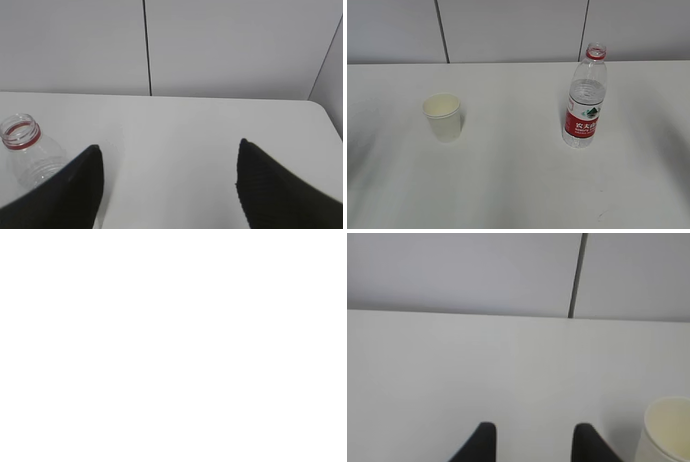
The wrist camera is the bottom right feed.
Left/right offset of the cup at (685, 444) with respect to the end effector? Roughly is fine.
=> 0.14 metres right
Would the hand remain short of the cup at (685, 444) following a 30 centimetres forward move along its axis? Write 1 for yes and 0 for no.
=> 0
